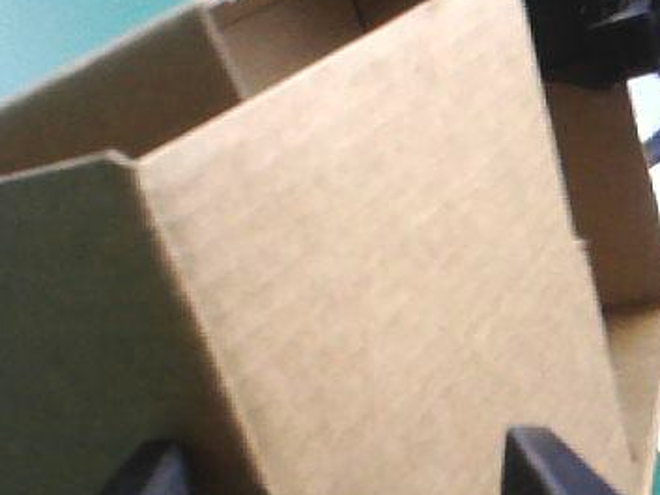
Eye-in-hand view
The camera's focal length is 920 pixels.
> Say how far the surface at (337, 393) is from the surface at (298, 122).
Approximately 3.8 cm.
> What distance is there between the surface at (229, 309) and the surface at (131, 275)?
Roughly 1.2 cm.
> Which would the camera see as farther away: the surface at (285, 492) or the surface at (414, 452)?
The surface at (414, 452) is further away.
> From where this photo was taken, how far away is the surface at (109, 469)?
Looks like 13.0 cm.
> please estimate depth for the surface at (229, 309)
Roughly 11.1 cm from the viewpoint.
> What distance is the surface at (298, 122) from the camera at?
Somewhere near 12.6 cm.
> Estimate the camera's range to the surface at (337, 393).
About 12.8 cm.
